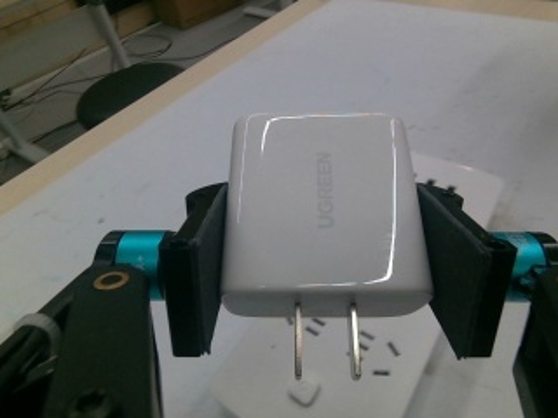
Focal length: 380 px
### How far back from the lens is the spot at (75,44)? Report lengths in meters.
1.61 meters.

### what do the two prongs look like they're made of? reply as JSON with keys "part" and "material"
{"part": "prongs", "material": "metal"}

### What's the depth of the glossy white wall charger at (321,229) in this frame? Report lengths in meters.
0.08 meters.

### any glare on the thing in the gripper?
Yes, there are bright reflections along the edges of its glossy face.

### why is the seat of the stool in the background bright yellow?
It isn't yellow, the seat in the background is black.

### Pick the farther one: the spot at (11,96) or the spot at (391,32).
The spot at (11,96).

